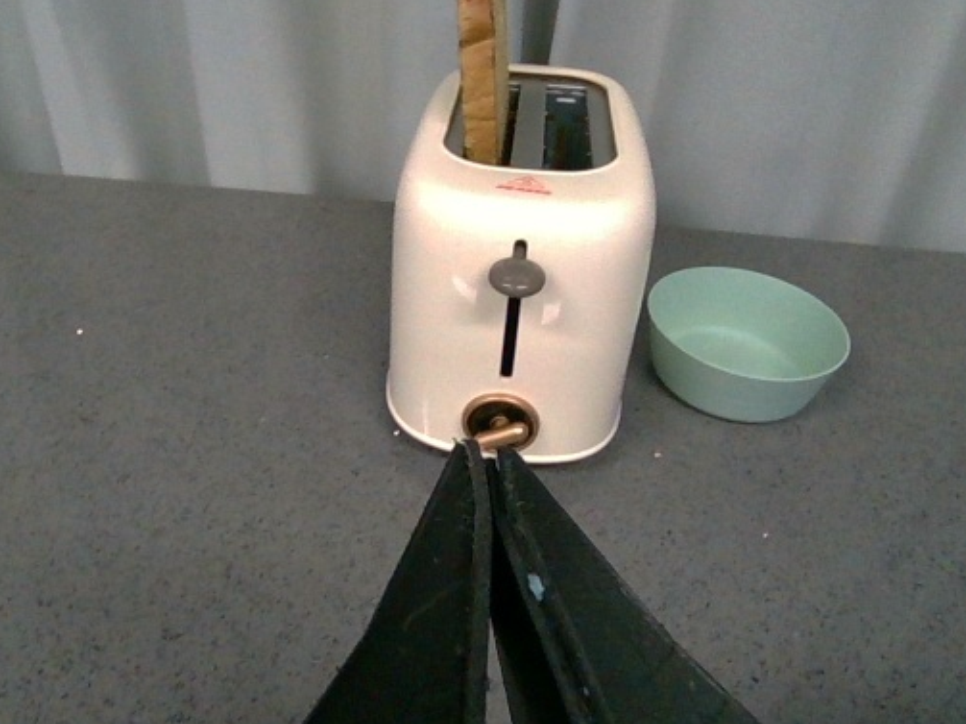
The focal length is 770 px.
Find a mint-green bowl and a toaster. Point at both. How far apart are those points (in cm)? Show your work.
Mint-green bowl: pixel (746, 346), depth ≈ 51.9 cm
Toaster: pixel (523, 252), depth ≈ 32.9 cm
Gap in the image plane ≈ 18.6 cm
Depth gap = 51.9 − 32.9 = 19.0 cm
Total distance = √(gap in the image plane² + depth gap²) = √(18.6² + 19.0²) = 26.6 cm
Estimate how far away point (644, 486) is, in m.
0.41
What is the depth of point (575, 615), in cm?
6.8
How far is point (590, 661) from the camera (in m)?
0.06
